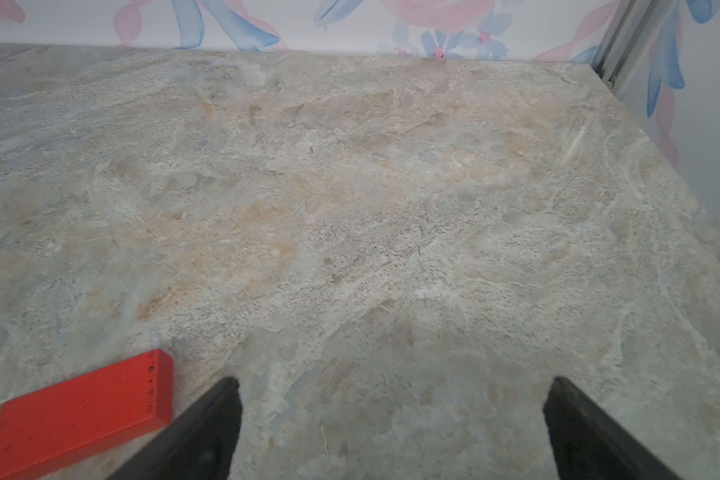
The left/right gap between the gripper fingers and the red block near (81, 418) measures 13.7 cm to the left.
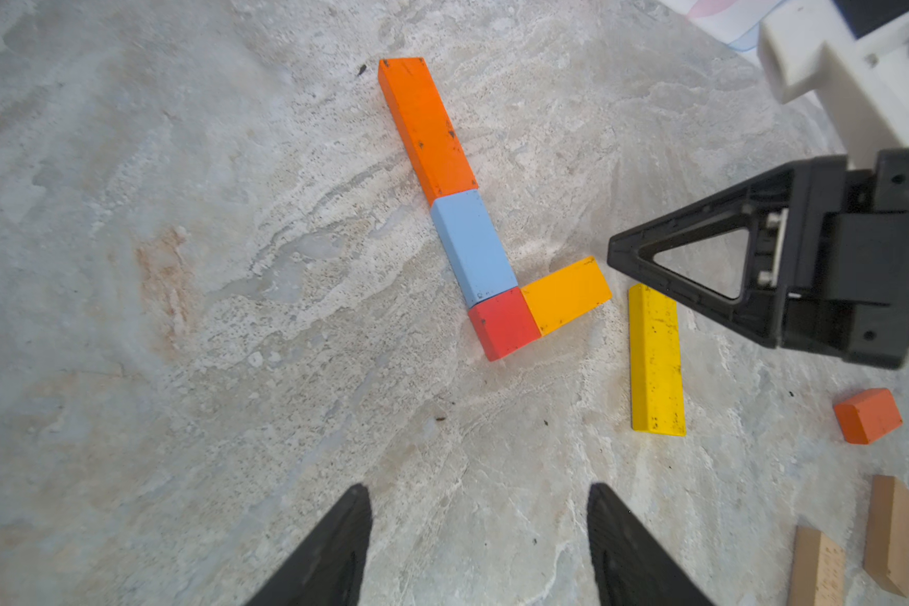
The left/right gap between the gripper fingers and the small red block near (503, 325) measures 1.2 cm to the right.
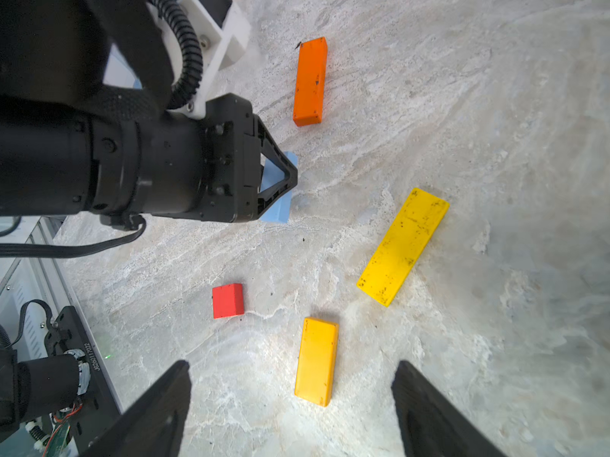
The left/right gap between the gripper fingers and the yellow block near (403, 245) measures 8.5 cm to the right.
